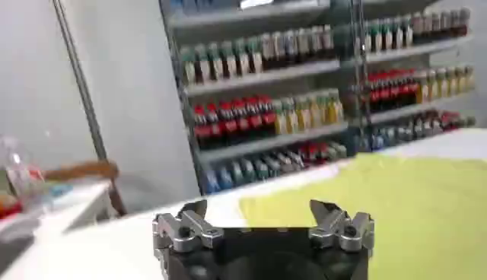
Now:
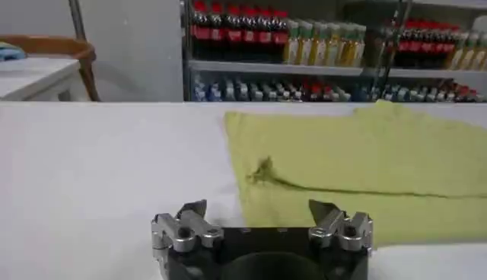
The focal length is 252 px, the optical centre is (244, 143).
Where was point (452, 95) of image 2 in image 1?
[437, 123]
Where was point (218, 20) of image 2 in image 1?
[215, 117]
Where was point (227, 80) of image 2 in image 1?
[234, 161]
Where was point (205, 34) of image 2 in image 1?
[206, 131]
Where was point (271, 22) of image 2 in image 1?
[258, 107]
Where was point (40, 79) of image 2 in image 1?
[88, 206]
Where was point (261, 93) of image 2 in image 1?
[265, 166]
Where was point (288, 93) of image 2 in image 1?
[289, 160]
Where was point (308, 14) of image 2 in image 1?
[287, 91]
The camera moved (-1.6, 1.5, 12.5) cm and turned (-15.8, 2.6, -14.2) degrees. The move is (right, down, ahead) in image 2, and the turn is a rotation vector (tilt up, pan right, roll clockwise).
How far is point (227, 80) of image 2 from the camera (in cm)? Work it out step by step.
Same point in image 1: (234, 161)
Lens distortion: small
Corrected for the turn = (234, 161) rotated by (15.8, -2.6, 14.2) degrees = (227, 87)
Parallax in y = 87 - 80 = 7 px, too small to triangulate
Depth by eye ~ 137.0 cm
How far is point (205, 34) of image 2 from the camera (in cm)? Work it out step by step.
Same point in image 1: (206, 131)
Lens distortion: small
Corrected for the turn = (206, 131) rotated by (15.8, -2.6, 14.2) degrees = (205, 48)
Parallax in y = 48 - 34 = 14 px
Pixels from centre = 48 - 143 = -95 px
Depth = (focal length * move down - pixels from centre * move ahead) / parallax = (252 * 1.5 - (-95) * 12.5) / 14 = (378 - (-1187.5)) / 14 = 1565.5 / 14 = 111.8 cm
